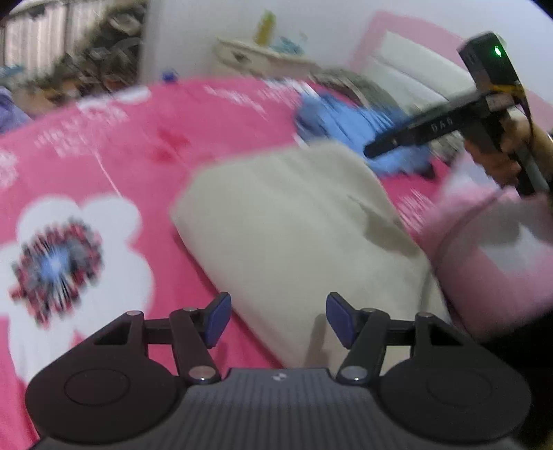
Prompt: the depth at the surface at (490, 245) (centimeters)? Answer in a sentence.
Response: The surface at (490, 245) is at a depth of 25.1 cm.

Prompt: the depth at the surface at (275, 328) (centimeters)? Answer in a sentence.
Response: The surface at (275, 328) is at a depth of 19.5 cm.

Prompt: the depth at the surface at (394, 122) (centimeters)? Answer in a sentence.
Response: The surface at (394, 122) is at a depth of 56.4 cm.

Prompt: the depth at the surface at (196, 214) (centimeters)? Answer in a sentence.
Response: The surface at (196, 214) is at a depth of 23.6 cm.

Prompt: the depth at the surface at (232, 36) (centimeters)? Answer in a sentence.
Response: The surface at (232, 36) is at a depth of 125.2 cm.

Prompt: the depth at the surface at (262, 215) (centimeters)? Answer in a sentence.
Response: The surface at (262, 215) is at a depth of 22.8 cm.

